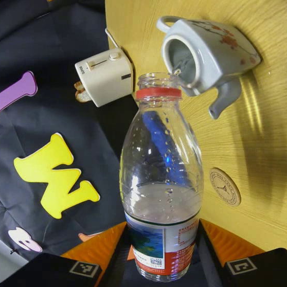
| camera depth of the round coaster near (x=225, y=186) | 0.30 metres |
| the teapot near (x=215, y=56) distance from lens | 0.10 metres |
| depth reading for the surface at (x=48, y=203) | 0.57 metres |
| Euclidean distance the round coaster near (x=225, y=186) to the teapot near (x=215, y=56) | 0.30 metres |
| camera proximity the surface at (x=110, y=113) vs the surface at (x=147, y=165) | the surface at (x=147, y=165) |
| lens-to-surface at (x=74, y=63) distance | 0.59 metres |
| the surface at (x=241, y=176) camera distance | 0.23 metres |
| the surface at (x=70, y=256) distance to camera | 0.07 metres |
